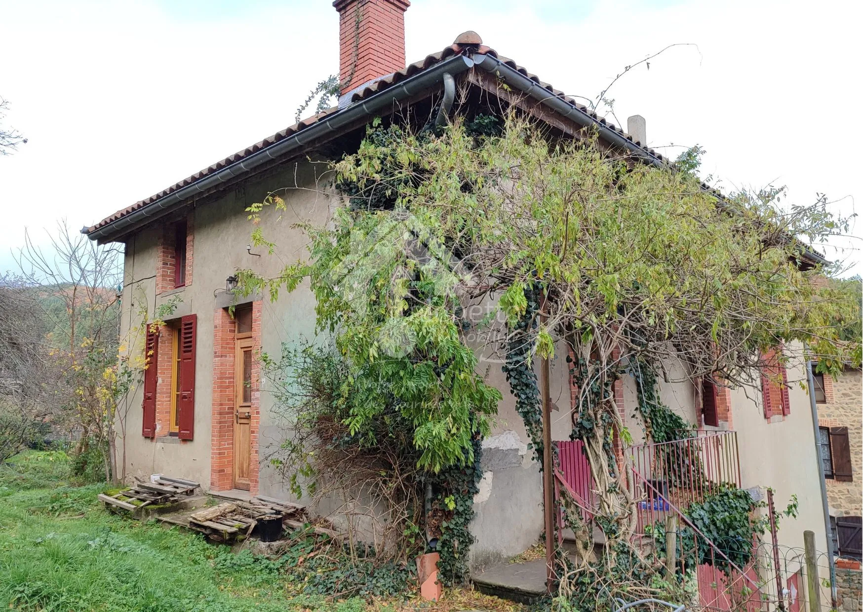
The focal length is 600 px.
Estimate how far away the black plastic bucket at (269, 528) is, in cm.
611.7
